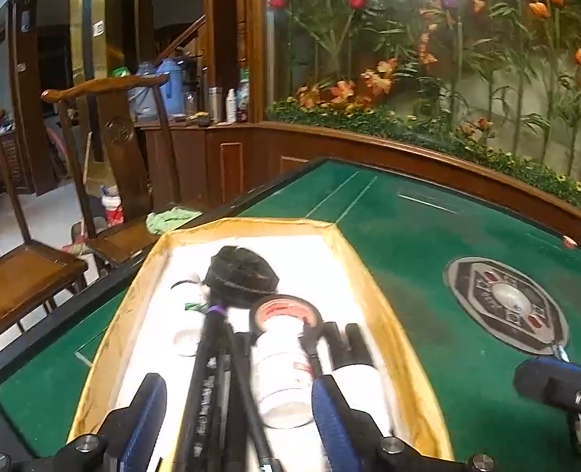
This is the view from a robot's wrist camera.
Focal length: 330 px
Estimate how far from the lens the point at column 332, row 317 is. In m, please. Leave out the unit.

0.265

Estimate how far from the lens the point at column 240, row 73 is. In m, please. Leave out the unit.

1.547

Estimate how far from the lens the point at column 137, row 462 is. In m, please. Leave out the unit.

0.061

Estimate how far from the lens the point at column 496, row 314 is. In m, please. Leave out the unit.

0.307

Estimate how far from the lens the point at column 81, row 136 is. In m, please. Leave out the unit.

1.868

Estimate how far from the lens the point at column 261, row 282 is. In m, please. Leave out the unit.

0.268

